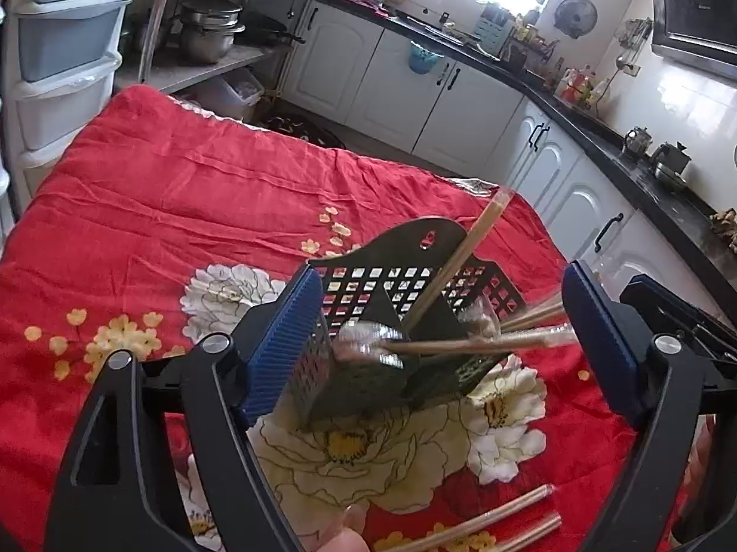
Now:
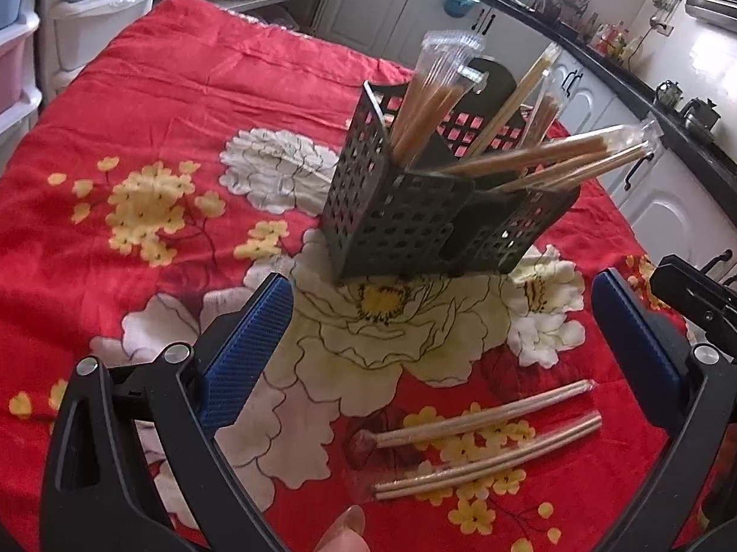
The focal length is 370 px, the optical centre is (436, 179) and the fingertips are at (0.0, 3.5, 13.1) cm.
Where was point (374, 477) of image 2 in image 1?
out of view
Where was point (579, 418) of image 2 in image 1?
[539, 520]
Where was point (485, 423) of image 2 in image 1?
[448, 539]
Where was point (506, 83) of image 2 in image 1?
[455, 231]
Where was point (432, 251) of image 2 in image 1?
[390, 395]
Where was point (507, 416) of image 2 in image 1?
[469, 530]
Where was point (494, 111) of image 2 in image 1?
[442, 262]
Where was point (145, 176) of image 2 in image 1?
[113, 332]
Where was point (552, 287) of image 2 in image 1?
[512, 400]
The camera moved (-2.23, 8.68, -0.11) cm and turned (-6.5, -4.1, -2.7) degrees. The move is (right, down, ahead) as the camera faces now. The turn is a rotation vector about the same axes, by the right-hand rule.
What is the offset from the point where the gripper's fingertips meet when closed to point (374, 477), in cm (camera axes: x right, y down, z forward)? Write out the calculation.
Same point in image 1: out of view, so can't triangulate
Estimated depth: about 14.8 cm
Right of the camera: about -3.3 cm
Down from the camera: about 16.1 cm
Offset = (right, down, depth) - fingertips = (-3.3, 16.1, 14.8) - (0.0, 3.5, 13.1) = (-3.3, 12.6, 1.7) cm
If I closed now, would that point be between the fingertips? no
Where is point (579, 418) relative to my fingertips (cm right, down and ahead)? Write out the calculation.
Same point in image 1: (539, 520)
Lens distortion: too large to triangulate
Estimated depth: about 23.3 cm
Right of the camera: about 11.4 cm
Down from the camera: about 19.1 cm
Offset = (right, down, depth) - fingertips = (11.4, 19.1, 23.3) - (0.0, 3.5, 13.1) = (11.4, 15.6, 10.2) cm
If I closed now, would that point be between the fingertips? no
